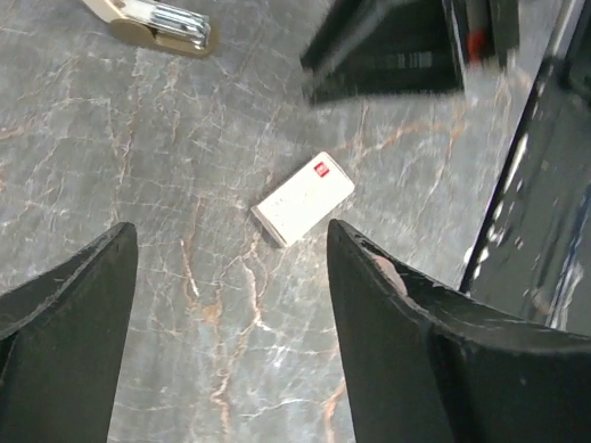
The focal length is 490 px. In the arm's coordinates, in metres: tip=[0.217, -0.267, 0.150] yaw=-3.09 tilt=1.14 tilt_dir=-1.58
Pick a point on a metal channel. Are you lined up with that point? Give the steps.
Metal channel: at (128, 5)
Going straight down, the gripper lands at: (200, 265)
Error right in the picture ≈ -0.047 m
Error up in the picture ≈ 0.147 m
Picture right, in the arm's axes = (cos(yaw), sin(yaw)) = (cos(-3.09), sin(-3.09)) = (-0.999, -0.052)
Picture up, in the arm's axes = (-sin(yaw), cos(yaw)) = (0.052, -0.999)
Move = error right · picture right + error up · picture up = -0.047 · (-0.999, -0.052) + 0.147 · (0.052, -0.999) = (0.055, -0.144) m
Goal = tip + move = (0.217, -0.267) + (0.055, -0.144) = (0.272, -0.411) m
Distance to move = √(0.055² + (-0.144)²) = 0.154 m
Lined up (within 0.02 m)? 0.154 ≥ 0.02, so no
